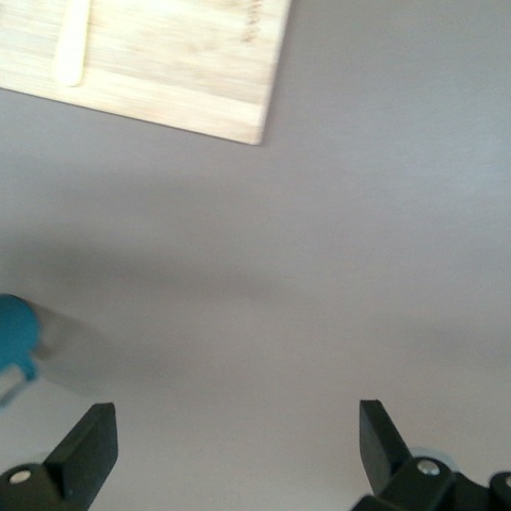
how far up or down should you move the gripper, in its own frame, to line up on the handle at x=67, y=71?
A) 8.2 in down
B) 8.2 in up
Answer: B
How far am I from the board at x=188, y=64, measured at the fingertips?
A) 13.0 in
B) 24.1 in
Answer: A
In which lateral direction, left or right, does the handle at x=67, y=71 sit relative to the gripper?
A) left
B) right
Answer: A
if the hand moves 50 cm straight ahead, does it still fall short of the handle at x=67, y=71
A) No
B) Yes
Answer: A
